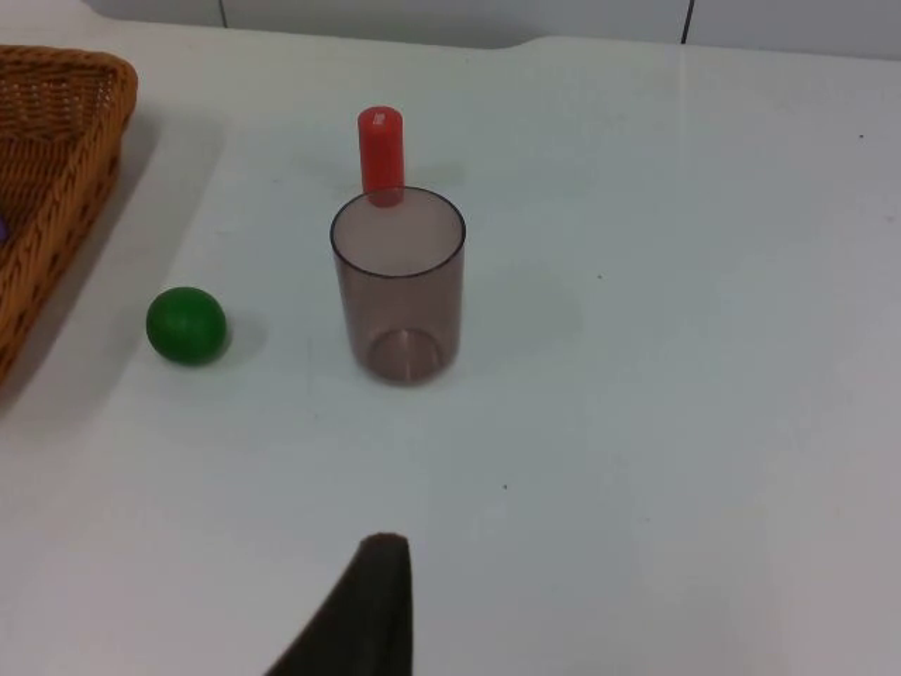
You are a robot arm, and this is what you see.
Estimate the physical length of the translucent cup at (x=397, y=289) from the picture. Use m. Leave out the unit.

0.109

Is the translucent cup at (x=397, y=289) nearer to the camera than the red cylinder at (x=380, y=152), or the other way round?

translucent cup

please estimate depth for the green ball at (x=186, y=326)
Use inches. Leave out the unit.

18.9

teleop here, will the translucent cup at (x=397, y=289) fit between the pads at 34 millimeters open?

no

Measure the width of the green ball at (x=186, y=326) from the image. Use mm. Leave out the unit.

44

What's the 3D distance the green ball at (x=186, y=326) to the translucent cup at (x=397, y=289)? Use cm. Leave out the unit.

13.7

